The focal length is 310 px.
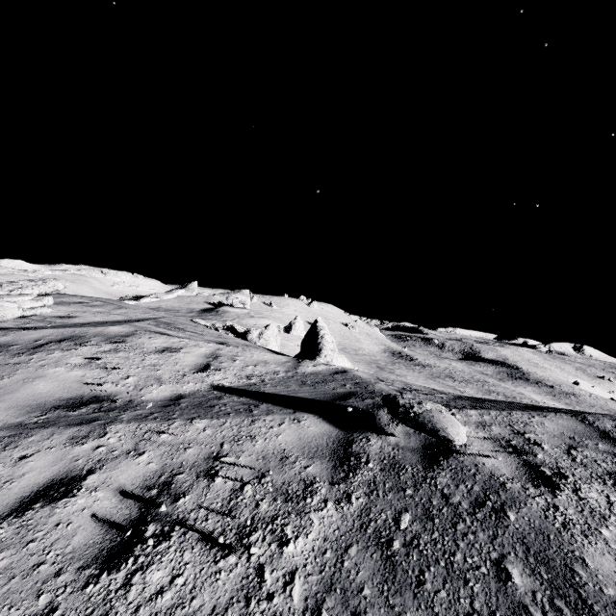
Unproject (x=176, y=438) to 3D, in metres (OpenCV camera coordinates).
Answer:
(-1.63, 1.62, 3.83)

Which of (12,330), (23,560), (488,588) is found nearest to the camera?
(488,588)

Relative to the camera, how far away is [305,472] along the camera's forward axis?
11.3 feet

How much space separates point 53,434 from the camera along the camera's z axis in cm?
376

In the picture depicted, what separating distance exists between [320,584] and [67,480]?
2.68 meters

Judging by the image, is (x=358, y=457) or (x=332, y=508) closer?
(x=332, y=508)

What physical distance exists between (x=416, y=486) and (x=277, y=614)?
5.82ft

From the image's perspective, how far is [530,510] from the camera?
113 inches

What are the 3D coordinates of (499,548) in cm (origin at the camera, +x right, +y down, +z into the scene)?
(158, 199, 255)

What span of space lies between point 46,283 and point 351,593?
14.1 metres

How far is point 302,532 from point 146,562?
50.2 inches

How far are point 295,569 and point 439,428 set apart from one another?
2156 mm

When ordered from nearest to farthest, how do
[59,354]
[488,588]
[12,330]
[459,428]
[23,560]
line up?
[488,588] < [23,560] < [459,428] < [59,354] < [12,330]

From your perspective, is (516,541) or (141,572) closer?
(141,572)

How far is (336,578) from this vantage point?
2414mm

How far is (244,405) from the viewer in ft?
16.1

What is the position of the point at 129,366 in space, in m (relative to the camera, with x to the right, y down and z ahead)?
(-3.47, 1.13, 5.98)

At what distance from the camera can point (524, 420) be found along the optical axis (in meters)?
4.87

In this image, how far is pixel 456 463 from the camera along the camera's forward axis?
3572 millimetres

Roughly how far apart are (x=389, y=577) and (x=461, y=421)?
8.99ft

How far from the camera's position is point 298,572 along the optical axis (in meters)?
2.46

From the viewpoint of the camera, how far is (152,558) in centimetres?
248

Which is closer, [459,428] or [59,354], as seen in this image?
[459,428]
